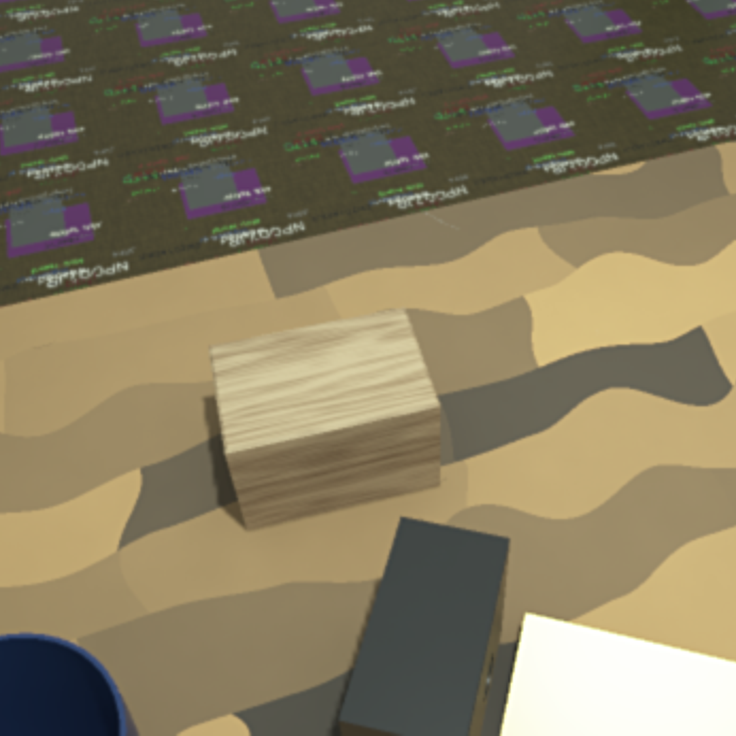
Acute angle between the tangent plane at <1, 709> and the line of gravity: 5°
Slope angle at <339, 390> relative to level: 0°
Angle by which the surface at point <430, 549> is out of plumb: 90°
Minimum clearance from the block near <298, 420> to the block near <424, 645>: 5.8cm
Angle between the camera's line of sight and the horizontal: 49°
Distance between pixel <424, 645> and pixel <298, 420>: 12.1cm
